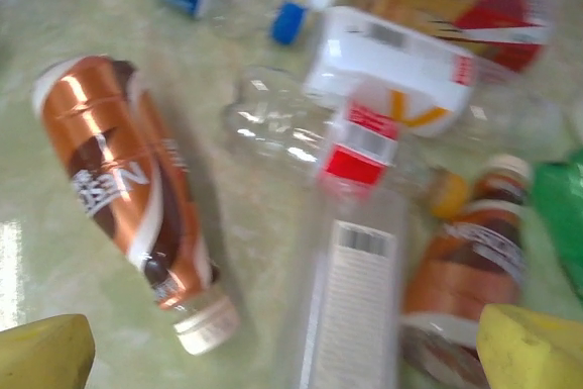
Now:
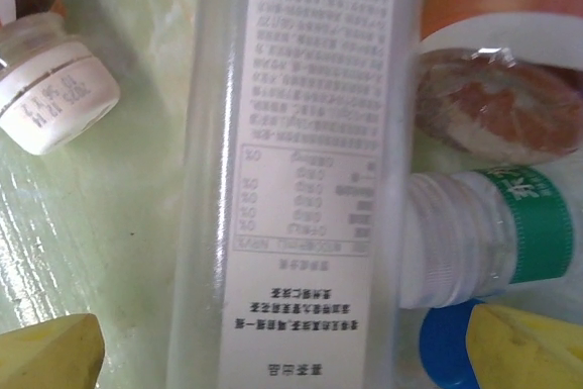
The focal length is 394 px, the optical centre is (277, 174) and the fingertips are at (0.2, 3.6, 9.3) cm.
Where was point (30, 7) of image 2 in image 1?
[212, 279]
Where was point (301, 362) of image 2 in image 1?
out of view
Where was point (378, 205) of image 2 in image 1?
out of view
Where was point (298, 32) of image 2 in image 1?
[344, 317]
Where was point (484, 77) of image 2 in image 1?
[439, 342]
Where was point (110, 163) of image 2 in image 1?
[222, 361]
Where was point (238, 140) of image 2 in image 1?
[315, 369]
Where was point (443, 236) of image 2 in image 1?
out of view
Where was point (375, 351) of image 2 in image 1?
out of view
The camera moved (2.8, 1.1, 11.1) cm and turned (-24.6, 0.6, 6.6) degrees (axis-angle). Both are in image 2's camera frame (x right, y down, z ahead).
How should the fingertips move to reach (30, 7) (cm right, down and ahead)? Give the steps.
Match in image 1: (212, 279)
Lens distortion: small
Corrected for the turn = (212, 279) rotated by (24.6, -0.6, -6.6) degrees = (212, 114)
Disparity in x = 212 − 30 = 182 px
Pixels from centre = 212 − 277 = -65 px
Depth = (focal length × move right − pixels from centre × move ahead) ÷ disparity = (394 × 2.8 − (-65) × 11.1) ÷ 182 = (1103.2 − (-721.5)) ÷ 182 = 1824.7 ÷ 182 = 10.0 cm
Right of the camera = (x − centre x) × depth ÷ focal length = (30 − 277) × 10.0 ÷ 394 = -6.3 cm
Down from the camera = (y − centre y) × depth ÷ focal length = (7 − 174) × 10.0 ÷ 394 = -4.2 cm
From the fingertips = (right, down, depth) − fingertips = (-6.3, -4.2, 10.0) − (0.2, 3.6, 9.3) = (-6.5, -7.8, 0.7) cm
Is that point where the fingertips would close? no
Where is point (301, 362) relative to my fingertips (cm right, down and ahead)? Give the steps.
Match in image 1: out of view, so can't triangulate
Depth ≈ 8.5 cm
Right of the camera = (x − centre x) × depth ÷ focal length = (301 − 277) × 8.5 ÷ 394 = 0.5 cm
Down from the camera = (y − centre y) × depth ÷ focal length = (362 − 174) × 8.5 ÷ 394 = 4.1 cm
From the fingertips = (right, down, depth) − fingertips = (0.5, 4.1, 8.5) − (0.2, 3.6, 9.3) = (0.3, 0.5, -0.8) cm
Is that point where the fingertips would close? yes
